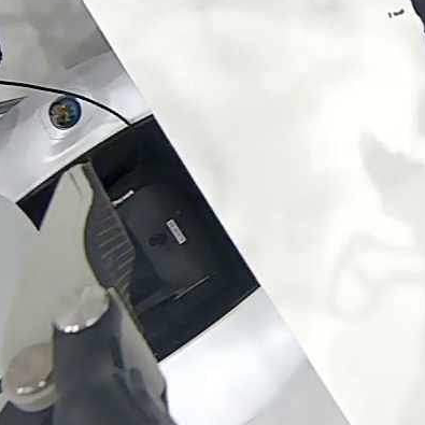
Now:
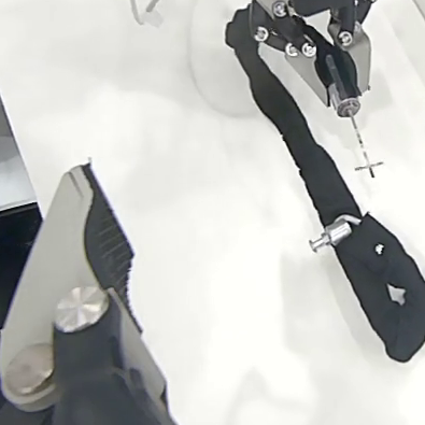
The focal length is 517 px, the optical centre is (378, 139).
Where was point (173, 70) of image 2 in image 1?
out of view
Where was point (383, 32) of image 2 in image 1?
out of view
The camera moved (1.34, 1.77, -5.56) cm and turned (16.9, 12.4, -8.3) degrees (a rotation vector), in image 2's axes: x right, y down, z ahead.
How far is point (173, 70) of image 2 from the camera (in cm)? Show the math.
Same point in image 1: out of view, so can't triangulate
Depth by eye ≈ 46.1 cm
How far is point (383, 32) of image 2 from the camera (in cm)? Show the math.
Same point in image 1: out of view, so can't triangulate
Depth by eye ≈ 48.8 cm
